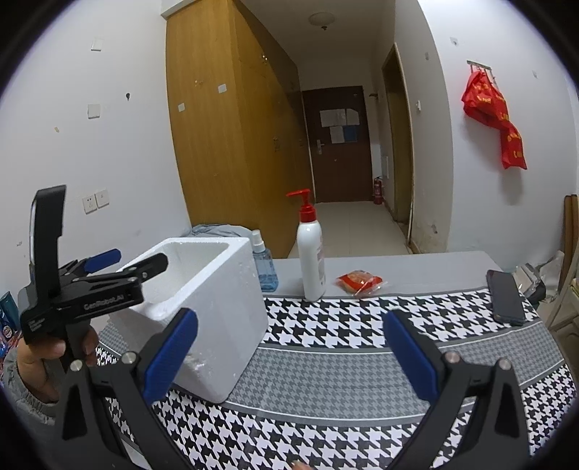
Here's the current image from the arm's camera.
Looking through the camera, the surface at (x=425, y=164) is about 1407 mm away.
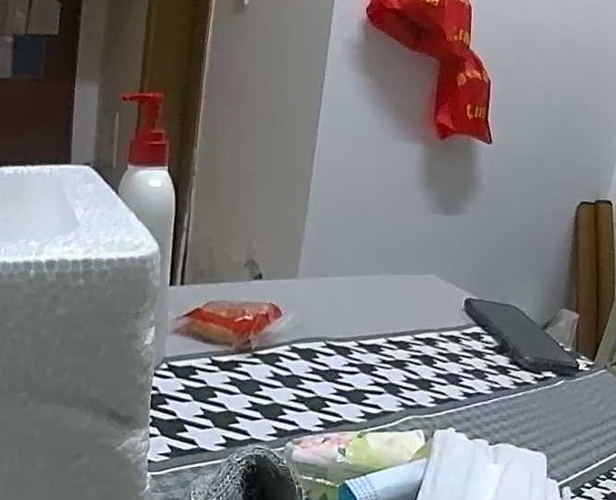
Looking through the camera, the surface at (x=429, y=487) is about 241 mm away.
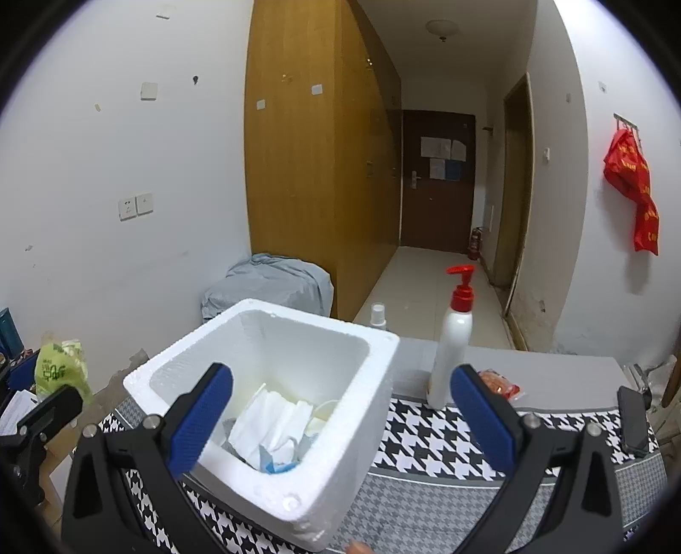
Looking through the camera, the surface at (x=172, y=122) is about 828 mm away.
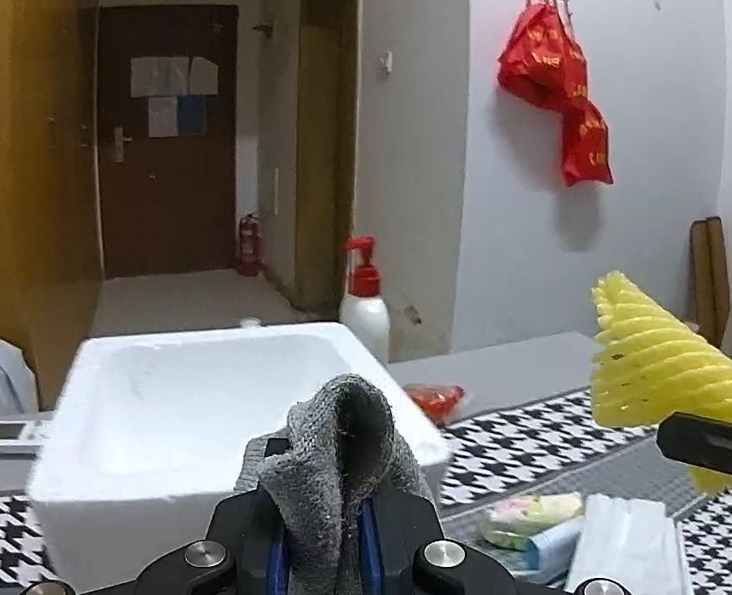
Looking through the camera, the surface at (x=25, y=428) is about 443 mm away.
